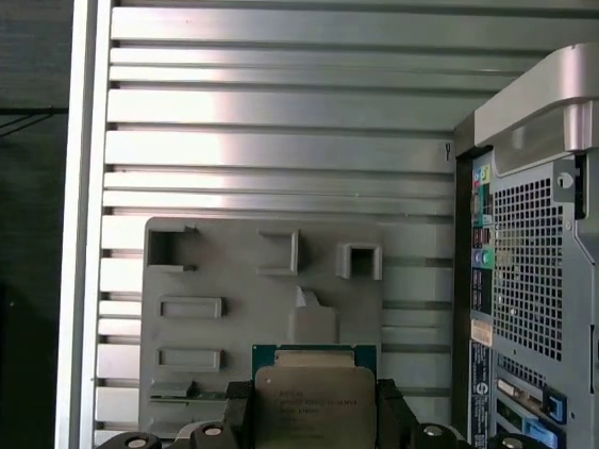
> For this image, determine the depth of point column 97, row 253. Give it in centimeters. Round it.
39 centimeters
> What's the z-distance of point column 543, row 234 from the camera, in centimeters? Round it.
27 centimeters
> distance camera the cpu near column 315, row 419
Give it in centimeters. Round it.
15 centimeters
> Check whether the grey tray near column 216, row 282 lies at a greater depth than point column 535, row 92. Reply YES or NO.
YES
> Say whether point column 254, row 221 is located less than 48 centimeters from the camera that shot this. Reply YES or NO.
YES
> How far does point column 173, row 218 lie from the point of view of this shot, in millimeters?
382 millimeters
